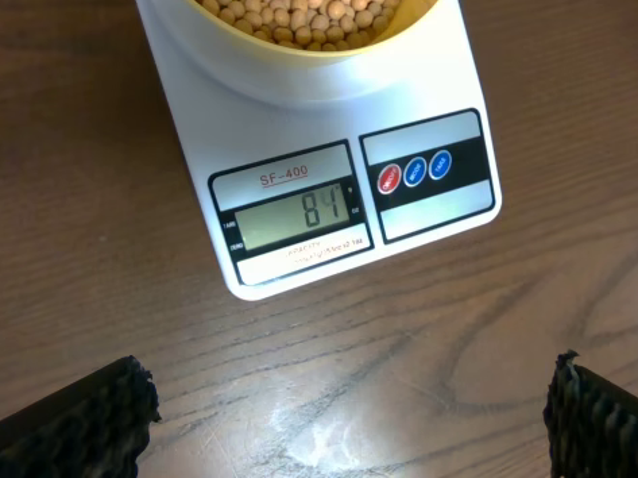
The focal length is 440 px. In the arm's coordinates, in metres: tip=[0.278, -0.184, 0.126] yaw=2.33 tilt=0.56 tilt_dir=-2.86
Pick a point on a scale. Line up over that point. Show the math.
Scale: pixel (343, 180)
Going straight down, the gripper lands at: (279, 309)
Offset right in the picture ≈ 0.027 m
Offset up in the picture ≈ 0.064 m
Picture right, in the arm's axes = (cos(yaw), sin(yaw)) = (cos(2.33), sin(2.33)) = (-0.688, 0.725)
Picture up, in the arm's axes = (-sin(yaw), cos(yaw)) = (-0.725, -0.688)
Move = offset right × picture right + offset up × picture up = 0.027 × (-0.688, 0.725) + 0.064 × (-0.725, -0.688) = (-0.065, -0.024) m
New position = tip + move = (0.278, -0.184) + (-0.065, -0.024) = (0.213, -0.208) m
Distance to move = √((-0.065)² + (-0.024)²) = 0.069 m
Lined up before the move (within 0.02 m)? 0.069 ≥ 0.02, so no
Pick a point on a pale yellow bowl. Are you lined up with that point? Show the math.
Pale yellow bowl: pixel (301, 61)
Going straight down, the gripper lands at: (279, 309)
Offset right in the picture ≈ -0.003 m
Offset up in the picture ≈ 0.098 m
Picture right, in the arm's axes = (cos(yaw), sin(yaw)) = (cos(2.33), sin(2.33)) = (-0.688, 0.725)
Picture up, in the arm's axes = (-sin(yaw), cos(yaw)) = (-0.725, -0.688)
Move = offset right × picture right + offset up × picture up = -0.003 × (-0.688, 0.725) + 0.098 × (-0.725, -0.688) = (-0.069, -0.070) m
New position = tip + move = (0.278, -0.184) + (-0.069, -0.070) = (0.209, -0.254) m
Distance to move = √((-0.069)² + (-0.070)²) = 0.098 m
Lined up (within 0.02 m)? 0.098 ≥ 0.02, so no
